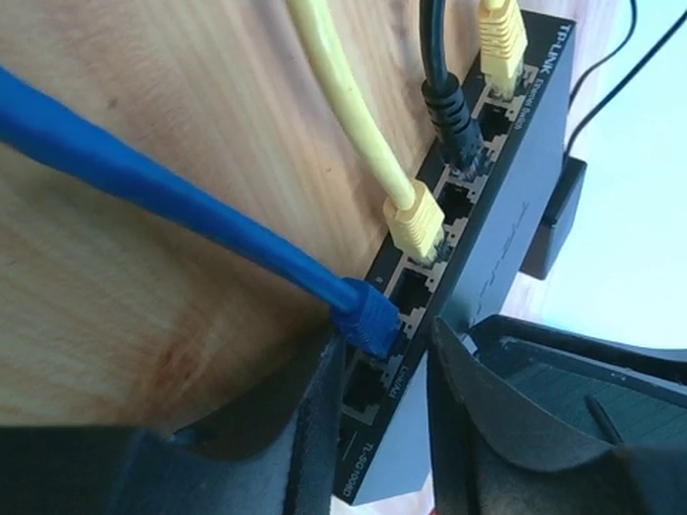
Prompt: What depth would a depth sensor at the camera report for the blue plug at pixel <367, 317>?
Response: 5.0 inches

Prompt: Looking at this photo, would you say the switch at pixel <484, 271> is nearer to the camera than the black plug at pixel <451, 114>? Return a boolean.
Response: False

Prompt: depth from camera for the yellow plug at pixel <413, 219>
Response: 5.3 inches

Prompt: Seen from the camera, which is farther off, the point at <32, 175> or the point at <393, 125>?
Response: The point at <393, 125>

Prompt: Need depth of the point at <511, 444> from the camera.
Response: 2.7 inches

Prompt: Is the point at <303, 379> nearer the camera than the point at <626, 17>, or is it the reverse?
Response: The point at <303, 379>

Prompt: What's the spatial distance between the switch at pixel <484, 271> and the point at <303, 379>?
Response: 3.6 inches

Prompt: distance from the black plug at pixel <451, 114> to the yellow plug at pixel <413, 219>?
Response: 1.1 inches

